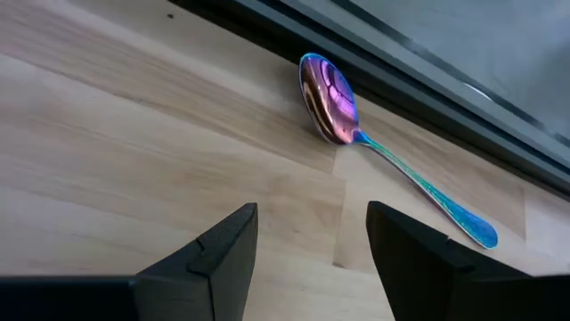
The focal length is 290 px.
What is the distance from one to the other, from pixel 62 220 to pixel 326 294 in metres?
0.11

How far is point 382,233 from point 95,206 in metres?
0.10

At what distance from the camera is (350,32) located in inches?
5.97

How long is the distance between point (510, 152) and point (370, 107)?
11.2 centimetres

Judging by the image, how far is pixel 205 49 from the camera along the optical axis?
0.438 ft

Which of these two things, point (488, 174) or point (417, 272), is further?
point (488, 174)

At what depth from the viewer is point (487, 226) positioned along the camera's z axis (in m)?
0.19

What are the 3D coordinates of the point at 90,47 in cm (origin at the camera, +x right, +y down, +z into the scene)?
(-7.8, -4.6, 11.3)

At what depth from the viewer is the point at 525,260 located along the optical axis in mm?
205

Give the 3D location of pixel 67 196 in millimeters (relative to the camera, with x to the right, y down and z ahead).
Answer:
(-77, 12, 100)

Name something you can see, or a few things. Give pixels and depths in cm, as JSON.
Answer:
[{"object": "rainbow-coloured spoon", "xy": [329, 89], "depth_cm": 13.6}]

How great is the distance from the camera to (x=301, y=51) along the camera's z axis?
14.7 cm

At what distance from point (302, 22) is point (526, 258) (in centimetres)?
22.5

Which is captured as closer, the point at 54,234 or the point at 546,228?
the point at 54,234

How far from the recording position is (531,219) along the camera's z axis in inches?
8.60

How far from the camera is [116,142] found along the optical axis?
0.11 meters

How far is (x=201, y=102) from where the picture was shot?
5.02 inches

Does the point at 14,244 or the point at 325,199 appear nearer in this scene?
the point at 14,244
